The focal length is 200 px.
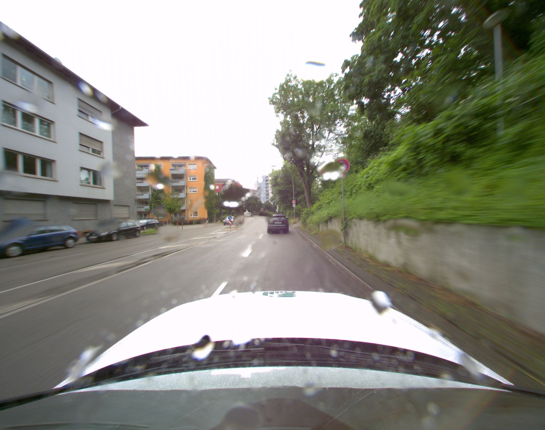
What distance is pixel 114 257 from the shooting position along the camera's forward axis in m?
7.81

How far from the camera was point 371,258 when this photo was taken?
19.0ft

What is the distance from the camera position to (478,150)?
441 cm

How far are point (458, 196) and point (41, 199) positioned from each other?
911 inches

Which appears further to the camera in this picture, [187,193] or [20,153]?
[187,193]

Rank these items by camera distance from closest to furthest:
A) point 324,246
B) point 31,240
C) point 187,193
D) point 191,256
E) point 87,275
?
point 87,275
point 191,256
point 324,246
point 31,240
point 187,193

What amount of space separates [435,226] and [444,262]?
59 cm

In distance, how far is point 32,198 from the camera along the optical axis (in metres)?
14.2

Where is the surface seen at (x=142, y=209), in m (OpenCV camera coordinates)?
(-29.59, -1.05, 45.10)

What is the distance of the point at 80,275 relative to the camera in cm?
541

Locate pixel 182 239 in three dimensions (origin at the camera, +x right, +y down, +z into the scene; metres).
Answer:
(-6.19, 1.65, 13.43)

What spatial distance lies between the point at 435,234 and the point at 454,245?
0.38 meters

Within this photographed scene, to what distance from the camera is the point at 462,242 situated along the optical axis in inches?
119

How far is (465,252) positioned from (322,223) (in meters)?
9.72

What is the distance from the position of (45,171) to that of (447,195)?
2625cm

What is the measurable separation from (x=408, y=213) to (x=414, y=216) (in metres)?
0.35

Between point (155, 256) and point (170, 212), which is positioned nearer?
point (155, 256)

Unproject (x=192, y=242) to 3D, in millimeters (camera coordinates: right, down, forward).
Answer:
(-4871, 1627, 11870)

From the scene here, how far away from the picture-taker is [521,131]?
3.73 meters

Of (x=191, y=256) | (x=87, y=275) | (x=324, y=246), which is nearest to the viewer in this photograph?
(x=87, y=275)

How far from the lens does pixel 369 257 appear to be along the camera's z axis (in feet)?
19.2

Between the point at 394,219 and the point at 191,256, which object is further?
the point at 191,256

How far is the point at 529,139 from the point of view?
3.65 m
